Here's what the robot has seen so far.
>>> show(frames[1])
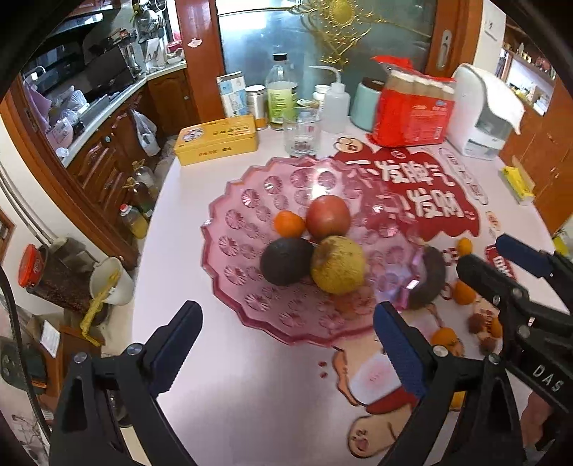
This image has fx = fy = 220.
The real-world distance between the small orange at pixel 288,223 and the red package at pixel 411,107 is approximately 40.4 cm.
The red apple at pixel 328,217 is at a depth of 27.7 cm.
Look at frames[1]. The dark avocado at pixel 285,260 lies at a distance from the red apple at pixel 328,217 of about 8.2 cm.
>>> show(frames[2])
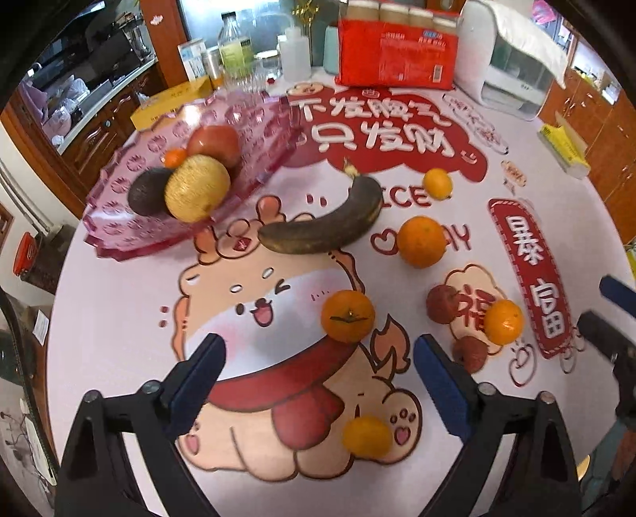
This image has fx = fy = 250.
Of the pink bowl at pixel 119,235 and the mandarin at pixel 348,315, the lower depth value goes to the mandarin.
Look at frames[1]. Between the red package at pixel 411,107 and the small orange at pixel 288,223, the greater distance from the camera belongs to the red package.
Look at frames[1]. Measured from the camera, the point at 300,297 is 26.7 cm away.
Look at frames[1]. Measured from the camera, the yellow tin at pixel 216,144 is 41.9 cm away.
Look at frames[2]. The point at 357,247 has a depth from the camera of 22.4 cm.
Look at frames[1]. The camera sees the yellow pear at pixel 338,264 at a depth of 23.6 cm.
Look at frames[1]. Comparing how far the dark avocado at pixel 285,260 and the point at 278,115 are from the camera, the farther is the point at 278,115.
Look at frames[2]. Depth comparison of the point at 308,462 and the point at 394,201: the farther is the point at 394,201.
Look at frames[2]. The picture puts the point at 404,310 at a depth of 19.6 cm.
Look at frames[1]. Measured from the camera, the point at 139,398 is 4.3 cm away.
